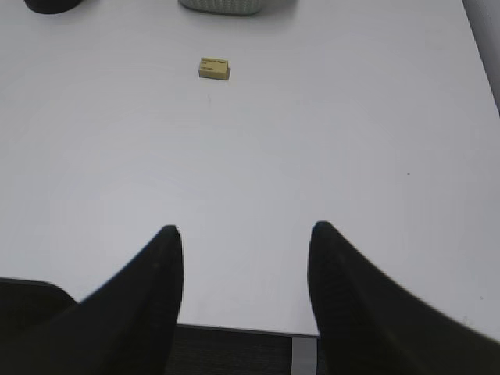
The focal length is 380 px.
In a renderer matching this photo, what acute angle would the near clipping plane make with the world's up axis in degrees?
Roughly 62 deg.
